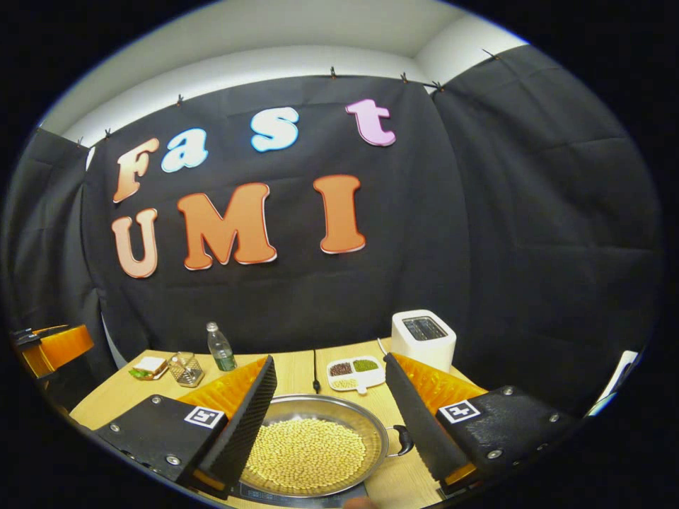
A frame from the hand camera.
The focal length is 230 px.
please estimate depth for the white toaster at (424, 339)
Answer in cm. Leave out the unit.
45.3
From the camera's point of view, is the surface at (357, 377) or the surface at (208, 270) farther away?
surface at (208, 270)
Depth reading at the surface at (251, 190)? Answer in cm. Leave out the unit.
73.2
